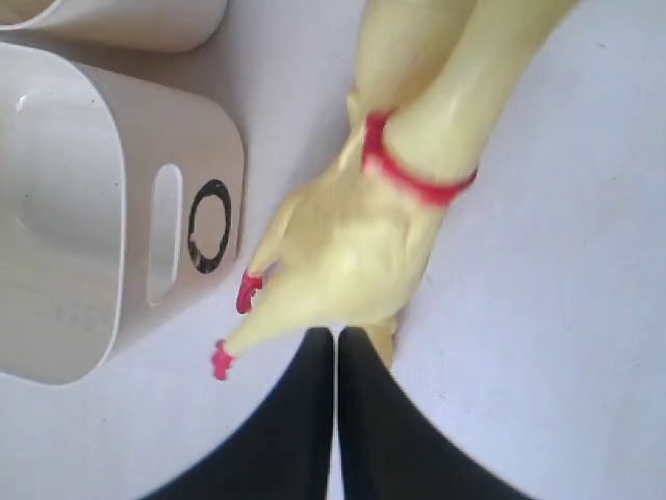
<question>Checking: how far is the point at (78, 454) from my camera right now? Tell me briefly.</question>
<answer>Around 0.490 m.</answer>
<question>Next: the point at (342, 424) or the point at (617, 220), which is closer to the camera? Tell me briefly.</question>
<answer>the point at (342, 424)</answer>
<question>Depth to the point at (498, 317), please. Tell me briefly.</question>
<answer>0.343 m, roughly.</answer>
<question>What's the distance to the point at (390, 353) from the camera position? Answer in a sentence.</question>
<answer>That's 0.366 m.</answer>
